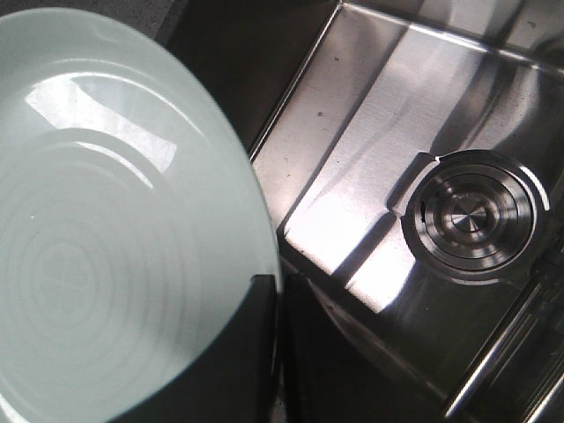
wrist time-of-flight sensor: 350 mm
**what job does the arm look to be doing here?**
Handling a plate at a sink

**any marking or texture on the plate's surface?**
It has faint concentric rings around its middle.

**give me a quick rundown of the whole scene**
A pale green plate fills the left side, with a dark gripper finger at its edge near the bottom. To the right is a shiny stainless steel sink with a round metal drain fitting. Light reflects off both the plate and the steel.

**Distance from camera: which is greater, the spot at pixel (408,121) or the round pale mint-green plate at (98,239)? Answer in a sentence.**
The spot at pixel (408,121) is the more distant one.

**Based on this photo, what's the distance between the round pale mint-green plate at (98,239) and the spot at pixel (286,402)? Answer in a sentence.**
My estimate is 95 mm.

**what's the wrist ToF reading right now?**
350 mm

